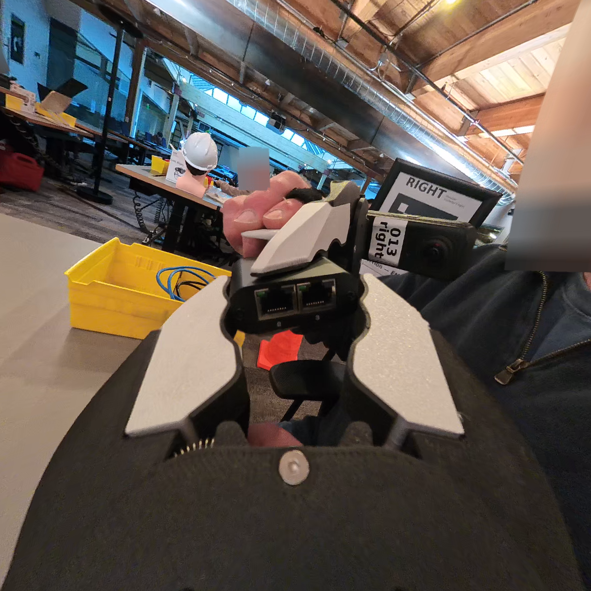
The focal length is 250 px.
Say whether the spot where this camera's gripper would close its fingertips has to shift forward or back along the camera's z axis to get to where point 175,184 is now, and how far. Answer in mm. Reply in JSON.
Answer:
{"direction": "forward", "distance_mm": 1510}

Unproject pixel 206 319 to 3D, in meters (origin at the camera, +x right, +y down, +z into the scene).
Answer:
(-0.034, 0.009, 0.093)

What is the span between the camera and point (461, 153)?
3.952 metres

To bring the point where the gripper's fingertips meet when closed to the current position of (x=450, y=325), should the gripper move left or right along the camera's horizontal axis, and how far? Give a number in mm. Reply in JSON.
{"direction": "right", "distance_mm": 193}

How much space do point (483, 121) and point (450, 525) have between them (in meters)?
5.289

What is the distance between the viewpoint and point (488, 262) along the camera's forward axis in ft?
1.037

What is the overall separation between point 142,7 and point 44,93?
332.9 centimetres

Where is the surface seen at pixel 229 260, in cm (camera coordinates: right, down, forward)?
(-75.9, -40.3, 286.2)

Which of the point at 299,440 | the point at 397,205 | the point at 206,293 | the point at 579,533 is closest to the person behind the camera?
the point at 206,293

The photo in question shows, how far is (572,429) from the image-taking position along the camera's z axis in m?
0.191

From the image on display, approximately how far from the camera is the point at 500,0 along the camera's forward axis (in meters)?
2.338

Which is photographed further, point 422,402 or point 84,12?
point 84,12

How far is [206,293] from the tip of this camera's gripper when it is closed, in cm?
5.3

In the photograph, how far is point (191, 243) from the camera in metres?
3.045

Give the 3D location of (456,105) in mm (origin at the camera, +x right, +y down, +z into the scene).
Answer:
(2130, -2513, 3278)

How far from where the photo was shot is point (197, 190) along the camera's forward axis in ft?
5.544

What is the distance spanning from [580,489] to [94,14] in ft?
27.673

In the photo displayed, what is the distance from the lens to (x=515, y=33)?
2322 millimetres

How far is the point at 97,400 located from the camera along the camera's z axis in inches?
2.59

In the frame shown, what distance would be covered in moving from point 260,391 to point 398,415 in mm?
1485

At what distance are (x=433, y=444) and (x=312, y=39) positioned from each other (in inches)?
166.93

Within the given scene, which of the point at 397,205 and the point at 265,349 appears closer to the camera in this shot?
the point at 397,205

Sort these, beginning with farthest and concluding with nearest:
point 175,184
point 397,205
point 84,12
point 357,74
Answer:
point 84,12
point 357,74
point 175,184
point 397,205

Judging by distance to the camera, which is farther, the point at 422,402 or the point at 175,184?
the point at 175,184

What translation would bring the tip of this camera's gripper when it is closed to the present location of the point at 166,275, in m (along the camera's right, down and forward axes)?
(-0.308, -0.038, 0.451)

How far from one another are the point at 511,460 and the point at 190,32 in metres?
7.333

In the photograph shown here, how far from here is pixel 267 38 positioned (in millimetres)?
3253
